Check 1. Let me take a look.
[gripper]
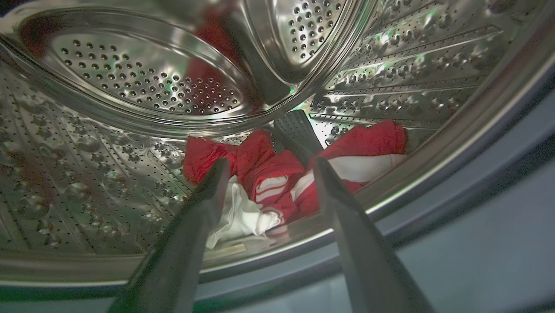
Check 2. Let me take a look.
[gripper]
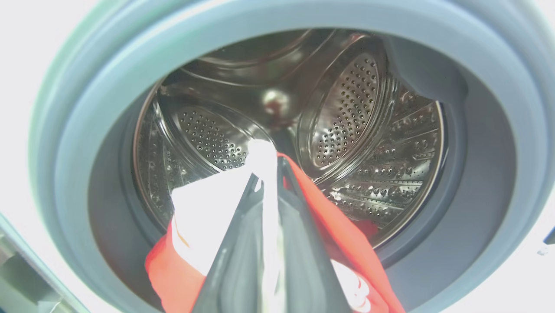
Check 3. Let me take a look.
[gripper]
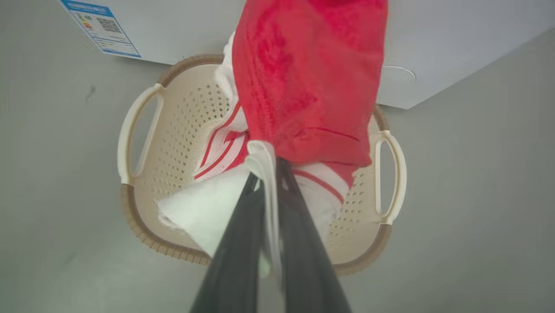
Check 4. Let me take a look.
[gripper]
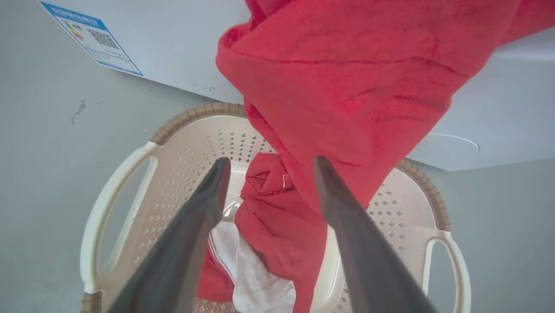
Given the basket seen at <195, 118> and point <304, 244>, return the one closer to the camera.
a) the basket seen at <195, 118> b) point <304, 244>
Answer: a
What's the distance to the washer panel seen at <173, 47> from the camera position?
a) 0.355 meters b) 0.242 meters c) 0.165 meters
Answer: b
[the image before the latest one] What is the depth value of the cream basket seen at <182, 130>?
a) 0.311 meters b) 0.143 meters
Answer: a
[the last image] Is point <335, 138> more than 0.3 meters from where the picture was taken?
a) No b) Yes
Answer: a
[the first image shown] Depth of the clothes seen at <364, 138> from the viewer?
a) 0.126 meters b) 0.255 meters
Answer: b
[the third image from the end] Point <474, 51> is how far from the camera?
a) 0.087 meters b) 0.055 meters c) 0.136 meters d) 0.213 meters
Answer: a
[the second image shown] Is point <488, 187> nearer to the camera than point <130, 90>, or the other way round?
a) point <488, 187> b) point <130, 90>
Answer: b
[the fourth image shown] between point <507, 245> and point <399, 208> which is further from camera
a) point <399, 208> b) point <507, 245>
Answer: b
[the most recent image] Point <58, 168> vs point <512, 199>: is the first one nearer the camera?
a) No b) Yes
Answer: b
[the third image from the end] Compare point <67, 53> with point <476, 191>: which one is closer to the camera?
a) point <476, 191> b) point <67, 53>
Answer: b
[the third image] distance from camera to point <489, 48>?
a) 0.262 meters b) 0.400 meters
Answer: a
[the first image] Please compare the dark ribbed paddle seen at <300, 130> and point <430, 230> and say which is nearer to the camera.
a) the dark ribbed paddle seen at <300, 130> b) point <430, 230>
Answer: b
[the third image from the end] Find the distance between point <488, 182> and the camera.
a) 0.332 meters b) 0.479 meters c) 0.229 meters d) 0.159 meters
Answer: d
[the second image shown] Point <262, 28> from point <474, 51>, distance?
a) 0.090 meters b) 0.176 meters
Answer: a
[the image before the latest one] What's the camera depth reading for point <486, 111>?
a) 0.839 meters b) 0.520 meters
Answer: b
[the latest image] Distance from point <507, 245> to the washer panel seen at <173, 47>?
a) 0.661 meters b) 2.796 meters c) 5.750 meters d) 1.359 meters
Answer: a
